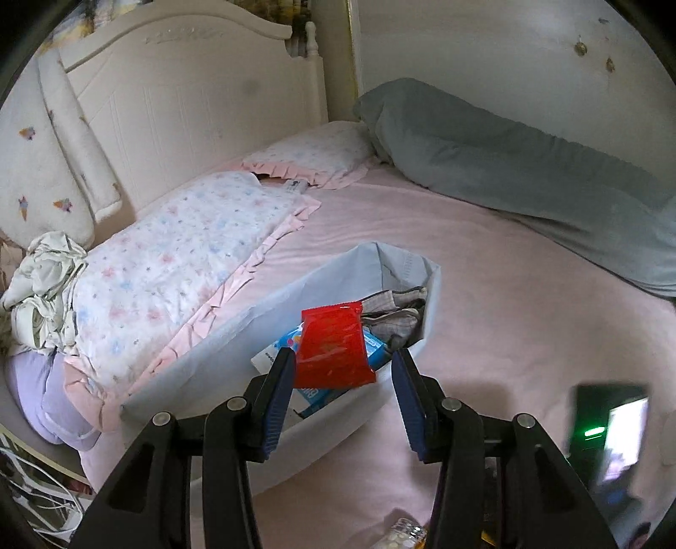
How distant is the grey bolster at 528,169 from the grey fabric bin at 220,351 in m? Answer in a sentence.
The direct distance between the grey fabric bin at 220,351 and the grey bolster at 528,169 works out to 0.667 m.

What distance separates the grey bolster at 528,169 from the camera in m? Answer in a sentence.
The depth of the grey bolster at 528,169 is 0.434 m.

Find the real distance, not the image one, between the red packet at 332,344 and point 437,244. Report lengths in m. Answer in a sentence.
Point 437,244 lies at a distance from the red packet at 332,344 of about 0.328 m.

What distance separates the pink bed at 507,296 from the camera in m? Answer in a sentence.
Seen from the camera, the pink bed at 507,296 lies at a depth of 0.344 m.

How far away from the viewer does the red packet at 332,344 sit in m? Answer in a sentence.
Judging by eye, the red packet at 332,344 is 0.218 m from the camera.

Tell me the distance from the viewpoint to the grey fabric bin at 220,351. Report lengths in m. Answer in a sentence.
The range from the camera to the grey fabric bin at 220,351 is 0.226 m.

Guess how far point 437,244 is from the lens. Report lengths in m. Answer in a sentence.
From the viewpoint of this photo, point 437,244 is 0.457 m away.

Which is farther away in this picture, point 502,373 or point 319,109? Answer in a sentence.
From the camera's viewpoint, the farther of point 502,373 and point 319,109 is point 319,109.

